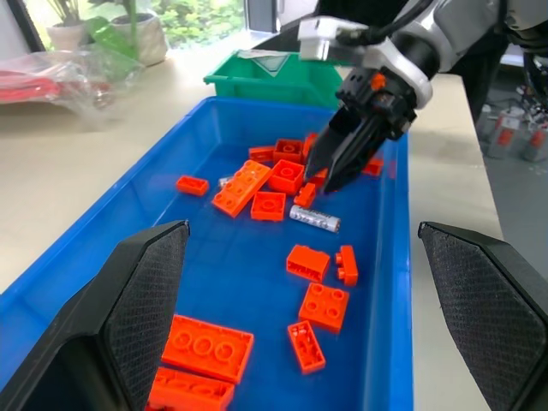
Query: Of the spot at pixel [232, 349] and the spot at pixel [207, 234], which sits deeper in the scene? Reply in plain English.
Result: The spot at pixel [207, 234] is further away.
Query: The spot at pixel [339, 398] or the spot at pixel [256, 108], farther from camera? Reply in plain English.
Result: The farther one is the spot at pixel [256, 108].
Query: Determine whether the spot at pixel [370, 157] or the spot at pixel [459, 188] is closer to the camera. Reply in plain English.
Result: The spot at pixel [370, 157] sits closer.
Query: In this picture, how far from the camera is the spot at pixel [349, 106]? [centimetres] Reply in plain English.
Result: About 28.0 cm from the camera.
